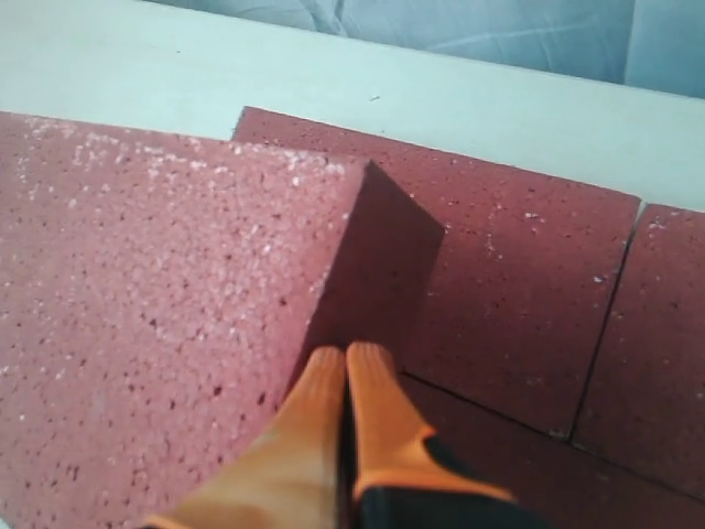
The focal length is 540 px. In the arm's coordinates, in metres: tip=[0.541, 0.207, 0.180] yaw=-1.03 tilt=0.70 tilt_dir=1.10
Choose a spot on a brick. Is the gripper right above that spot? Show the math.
Brick: at (642, 419)
Going straight down, the gripper lands at: (474, 377)
Error right in the image ≈ 0.068 m
Error up in the image ≈ -0.015 m
Image right, in the arm's axes = (cos(yaw), sin(yaw)) = (cos(-1.03), sin(-1.03)) = (0.515, -0.857)
Image up, in the arm's axes = (-sin(yaw), cos(yaw)) = (0.857, 0.515)
Move = error right · image right + error up · image up = 0.068 · (0.515, -0.857) + (-0.015) · (0.857, 0.515) = (0.022, -0.066) m
Goal = tip + move = (0.541, 0.207) + (0.022, -0.066) = (0.563, 0.141) m
Distance to move = √(0.022² + (-0.066)²) = 0.070 m
Lined up (within 0.02 m)? 0.070 ≥ 0.02, so no
